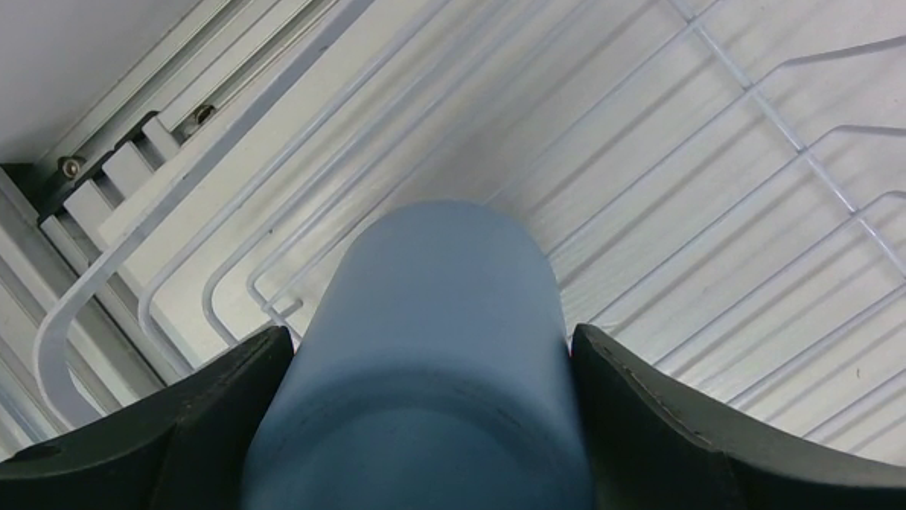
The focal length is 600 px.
For someone standing in front of the camera and facing it, is the dish rack at (664,81) to their left or right? left
With the least rotation, the arm should get the dish rack at (664,81) off the edge of the image. Should the camera yaw left or right? left
